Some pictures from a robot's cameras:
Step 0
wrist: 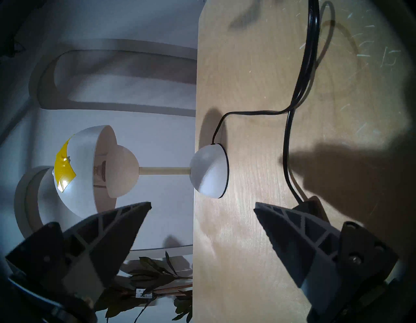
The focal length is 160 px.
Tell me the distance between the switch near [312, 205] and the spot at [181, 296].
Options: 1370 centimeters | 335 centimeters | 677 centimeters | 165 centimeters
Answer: 165 centimeters
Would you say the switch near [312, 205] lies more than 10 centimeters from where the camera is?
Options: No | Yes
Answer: Yes
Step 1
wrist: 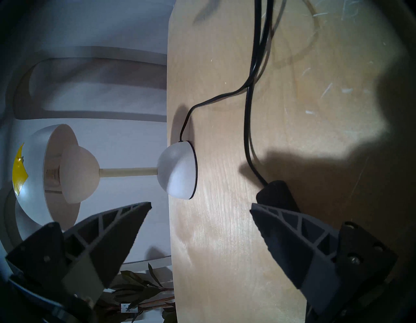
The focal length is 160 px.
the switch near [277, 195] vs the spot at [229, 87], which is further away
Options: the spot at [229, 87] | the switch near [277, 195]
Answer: the spot at [229, 87]
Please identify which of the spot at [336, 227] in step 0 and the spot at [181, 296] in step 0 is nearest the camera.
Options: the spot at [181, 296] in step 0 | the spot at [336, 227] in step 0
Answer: the spot at [336, 227] in step 0
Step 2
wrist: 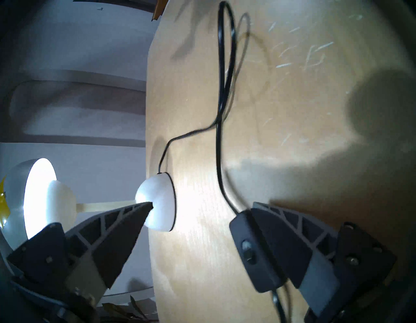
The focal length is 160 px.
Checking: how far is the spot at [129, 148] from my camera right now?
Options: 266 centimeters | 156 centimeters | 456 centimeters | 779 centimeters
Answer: 156 centimeters
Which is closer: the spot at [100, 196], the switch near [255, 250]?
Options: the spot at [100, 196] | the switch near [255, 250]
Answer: the switch near [255, 250]
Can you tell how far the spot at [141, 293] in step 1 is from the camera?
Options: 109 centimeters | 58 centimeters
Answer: 109 centimeters
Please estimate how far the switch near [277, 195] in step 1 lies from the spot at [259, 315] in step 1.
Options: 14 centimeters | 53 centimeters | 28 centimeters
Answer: 14 centimeters
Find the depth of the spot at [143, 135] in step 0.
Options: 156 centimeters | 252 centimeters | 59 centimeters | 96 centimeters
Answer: 156 centimeters
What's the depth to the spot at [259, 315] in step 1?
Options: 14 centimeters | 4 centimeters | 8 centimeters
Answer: 14 centimeters
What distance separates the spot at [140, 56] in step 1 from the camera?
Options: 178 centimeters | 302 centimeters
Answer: 178 centimeters
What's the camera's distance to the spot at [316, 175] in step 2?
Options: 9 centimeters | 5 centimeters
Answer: 9 centimeters
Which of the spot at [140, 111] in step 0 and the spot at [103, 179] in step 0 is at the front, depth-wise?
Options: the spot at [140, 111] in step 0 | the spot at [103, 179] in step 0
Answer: the spot at [103, 179] in step 0
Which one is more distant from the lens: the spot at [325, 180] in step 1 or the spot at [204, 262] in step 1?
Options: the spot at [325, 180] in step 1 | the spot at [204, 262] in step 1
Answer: the spot at [204, 262] in step 1
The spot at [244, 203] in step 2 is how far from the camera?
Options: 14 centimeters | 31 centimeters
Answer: 14 centimeters
